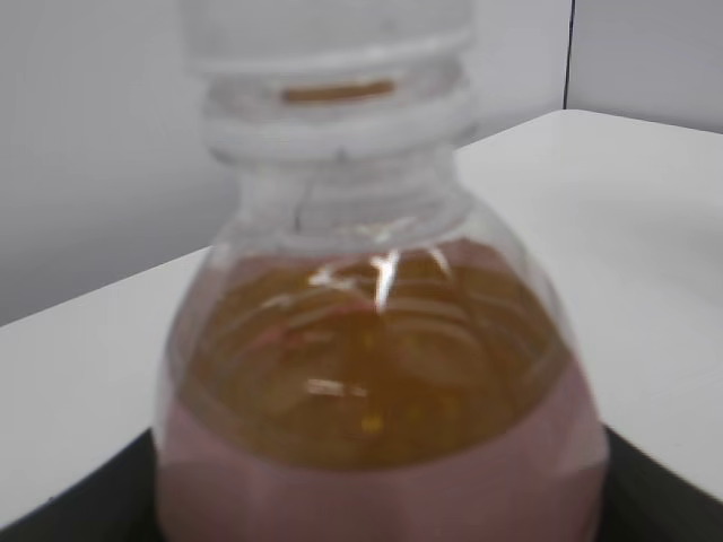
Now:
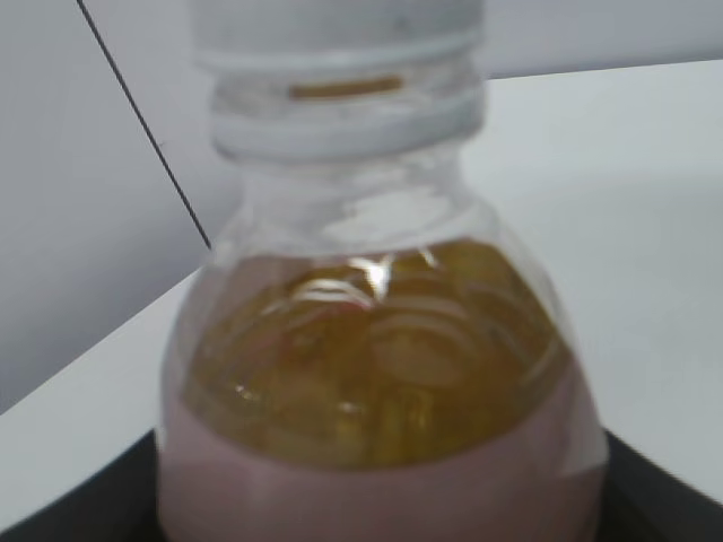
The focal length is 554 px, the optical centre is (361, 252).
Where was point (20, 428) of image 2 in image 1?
[86, 315]
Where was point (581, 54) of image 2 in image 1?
[714, 116]
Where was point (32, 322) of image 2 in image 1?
[113, 220]
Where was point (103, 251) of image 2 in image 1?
[195, 173]
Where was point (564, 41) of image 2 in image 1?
[700, 97]
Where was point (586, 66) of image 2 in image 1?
[716, 129]
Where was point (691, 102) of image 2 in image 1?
out of view
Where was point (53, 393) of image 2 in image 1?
[123, 292]
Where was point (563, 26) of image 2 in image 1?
[704, 82]
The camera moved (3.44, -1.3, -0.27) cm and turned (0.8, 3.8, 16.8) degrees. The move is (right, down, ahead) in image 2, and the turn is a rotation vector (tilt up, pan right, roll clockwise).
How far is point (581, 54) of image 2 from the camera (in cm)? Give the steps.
In image 1: (714, 116)
Lens distortion: small
With the camera's turn undone = (714, 116) rotated by (-0.8, -3.8, -16.8) degrees = (613, 42)
Parallax in x = 613 - 581 = 32 px
Pixels from centre = 613 - 361 = 252 px
Depth = (focal length * move right - pixels from centre * move ahead) / parallax = (554 * 3.44 - 252 * (-0.27)) / 32 = (1905.76 - (-68.04)) / 32 = 1973.8 / 32 = 61.7 cm
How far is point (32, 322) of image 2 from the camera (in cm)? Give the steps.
In image 1: (113, 220)
Lens distortion: small
With the camera's turn undone = (113, 220) rotated by (-0.8, -3.8, -16.8) degrees = (70, 308)
Parallax in x = 70 - 32 = 38 px
Pixels from centre = 70 - 361 = -291 px
Depth = (focal length * move right - pixels from centre * move ahead) / parallax = (554 * 3.44 - (-291) * (-0.27)) / 38 = (1905.76 - 78.57) / 38 = 1827.19 / 38 = 48.1 cm
